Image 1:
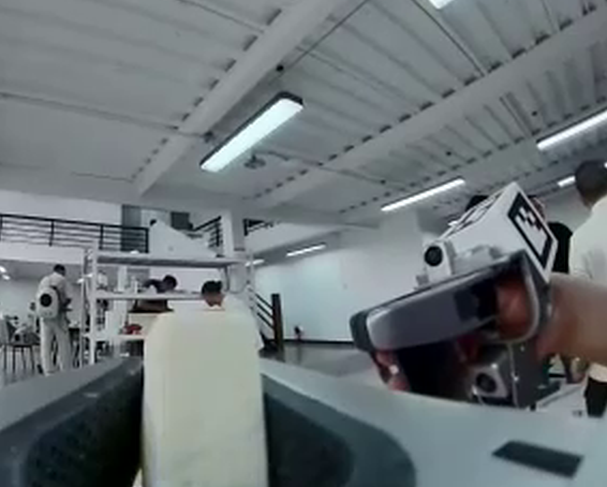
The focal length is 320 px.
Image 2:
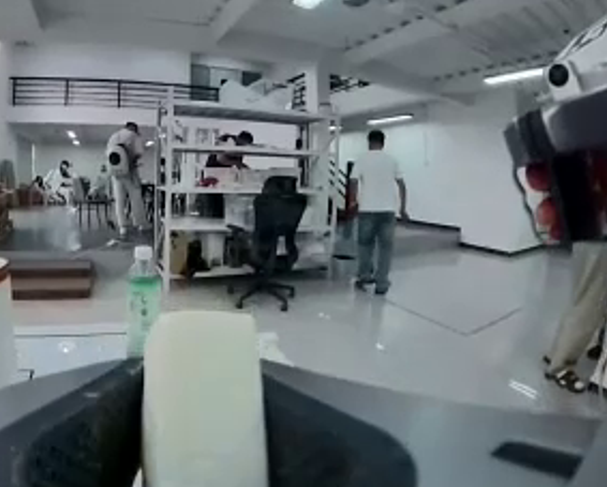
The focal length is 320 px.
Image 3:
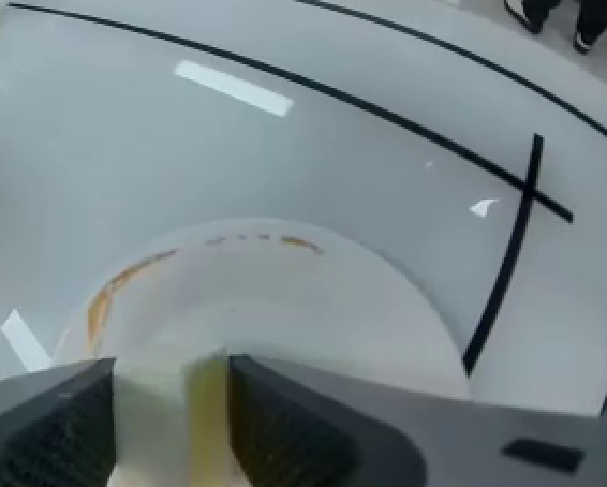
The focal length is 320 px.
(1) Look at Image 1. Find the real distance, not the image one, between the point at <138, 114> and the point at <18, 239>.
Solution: 3.89m.
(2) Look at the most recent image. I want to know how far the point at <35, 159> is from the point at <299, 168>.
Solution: 0.16m.
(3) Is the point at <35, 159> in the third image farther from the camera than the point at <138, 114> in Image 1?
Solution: No.
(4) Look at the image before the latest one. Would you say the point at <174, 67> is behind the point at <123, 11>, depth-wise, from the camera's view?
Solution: Yes.
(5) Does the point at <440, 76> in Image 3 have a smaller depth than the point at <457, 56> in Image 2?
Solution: Yes.
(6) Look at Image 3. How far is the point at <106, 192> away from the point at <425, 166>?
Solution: 0.15m.
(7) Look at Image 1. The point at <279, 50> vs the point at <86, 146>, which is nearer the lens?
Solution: The point at <279, 50>.
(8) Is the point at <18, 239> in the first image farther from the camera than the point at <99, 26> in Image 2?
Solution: Yes.
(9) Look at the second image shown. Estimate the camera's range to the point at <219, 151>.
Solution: 3.04m.
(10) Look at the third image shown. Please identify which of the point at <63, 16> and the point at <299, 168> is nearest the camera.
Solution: The point at <299, 168>.
